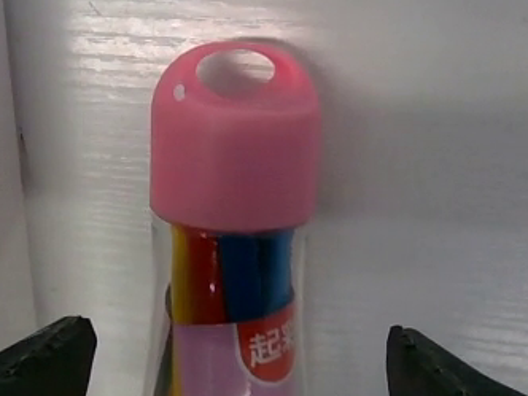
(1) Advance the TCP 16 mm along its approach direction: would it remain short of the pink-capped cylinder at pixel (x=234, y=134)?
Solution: Yes.
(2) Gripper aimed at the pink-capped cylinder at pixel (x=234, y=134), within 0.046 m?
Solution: Yes.
